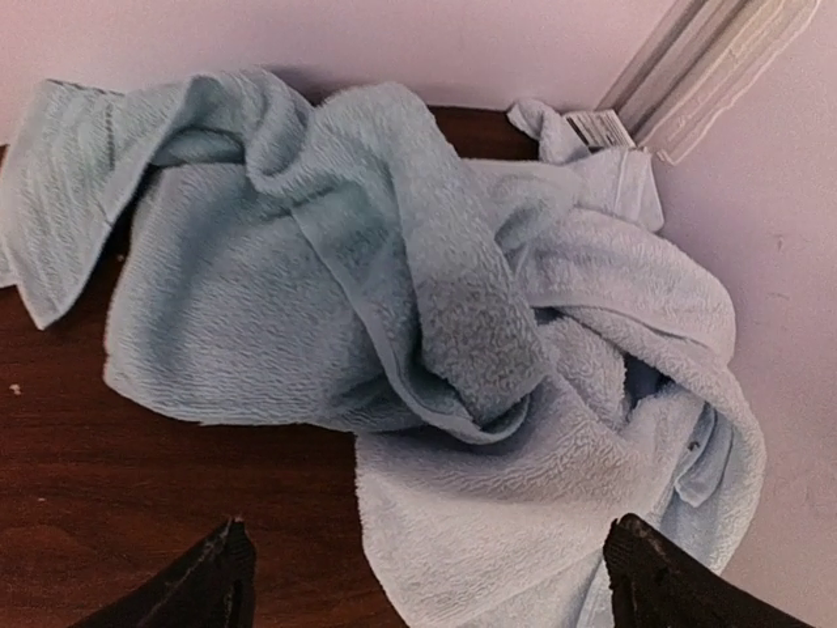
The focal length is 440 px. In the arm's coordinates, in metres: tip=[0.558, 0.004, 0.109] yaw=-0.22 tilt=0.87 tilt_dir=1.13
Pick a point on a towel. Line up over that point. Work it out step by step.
Towel: pixel (521, 352)
Spot straight below the gripper: (384, 528)
Error right in the picture: about 0.038 m
Error up in the picture: about 0.059 m
Picture right, in the arm's axes = (cos(yaw), sin(yaw)) = (cos(-0.22), sin(-0.22)) = (0.976, -0.218)
Picture up, in the arm's axes = (-sin(yaw), cos(yaw)) = (0.218, 0.976)
Move = error right * picture right + error up * picture up = 0.038 * (0.976, -0.218) + 0.059 * (0.218, 0.976) = (0.050, 0.049) m
New position = tip + move = (0.558, 0.004) + (0.050, 0.049) = (0.608, 0.053) m
Length of the move = sqrt(0.050^2 + 0.049^2) = 0.070 m
Lined up before the move (within 0.02 m)? 0.070 >= 0.02, so no
